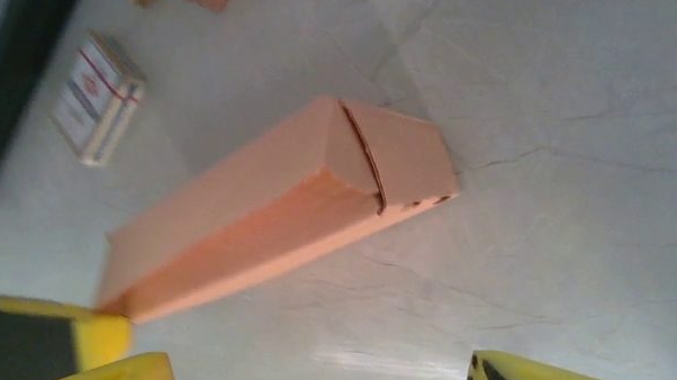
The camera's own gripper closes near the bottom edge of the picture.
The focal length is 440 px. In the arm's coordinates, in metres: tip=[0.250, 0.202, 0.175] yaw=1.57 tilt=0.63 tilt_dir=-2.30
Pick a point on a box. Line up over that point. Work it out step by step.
Box: pixel (283, 207)
Spot straight below the gripper: (464, 258)
Offset right in the image ≈ -0.033 m
Offset up in the image ≈ 0.033 m
Image right, in the arm's axes = (cos(yaw), sin(yaw)) = (cos(1.57), sin(1.57)) = (0.001, 1.000)
Image up, in the arm's axes = (-sin(yaw), cos(yaw)) = (-1.000, 0.001)
Move = offset right × image right + offset up × image up = -0.033 × (0.001, 1.000) + 0.033 × (-1.000, 0.001) = (-0.033, -0.033) m
New position = tip + move = (0.250, 0.202) + (-0.033, -0.033) = (0.217, 0.169) m
Length of the move = √((-0.033)² + (-0.033)²) = 0.047 m
Lined up before the move (within 0.02 m)? 0.047 ≥ 0.02, so no
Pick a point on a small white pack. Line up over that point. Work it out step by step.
Small white pack: pixel (98, 99)
Spot straight below the gripper: (464, 258)
Offset right in the image ≈ -0.267 m
Offset up in the image ≈ 0.110 m
Image right, in the arm's axes = (cos(yaw), sin(yaw)) = (cos(1.57), sin(1.57)) = (0.001, 1.000)
Image up, in the arm's axes = (-sin(yaw), cos(yaw)) = (-1.000, 0.001)
Move = offset right × image right + offset up × image up = -0.267 × (0.001, 1.000) + 0.110 × (-1.000, 0.001) = (-0.110, -0.267) m
New position = tip + move = (0.250, 0.202) + (-0.110, -0.267) = (0.140, -0.065) m
Length of the move = √((-0.110)² + (-0.267)²) = 0.289 m
Lined up before the move (within 0.02 m)? 0.289 ≥ 0.02, so no
